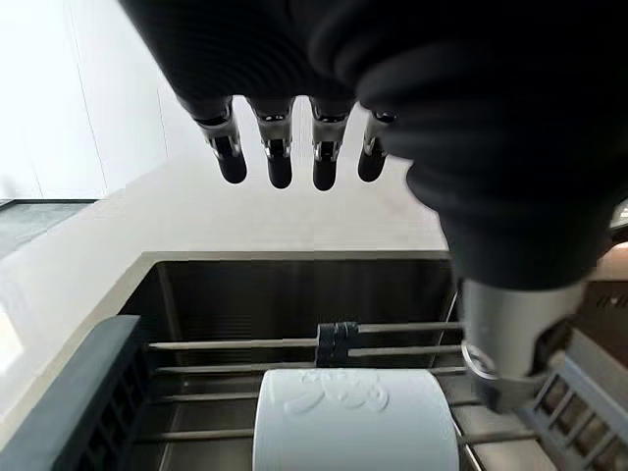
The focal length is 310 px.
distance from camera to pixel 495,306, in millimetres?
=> 77 millimetres
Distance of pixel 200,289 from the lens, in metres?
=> 0.374 metres
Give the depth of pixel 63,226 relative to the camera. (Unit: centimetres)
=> 41.7 centimetres
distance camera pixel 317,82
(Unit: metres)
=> 0.077 metres
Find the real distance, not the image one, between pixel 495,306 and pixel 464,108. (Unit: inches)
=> 1.9 inches
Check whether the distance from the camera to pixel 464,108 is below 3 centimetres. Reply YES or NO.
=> NO
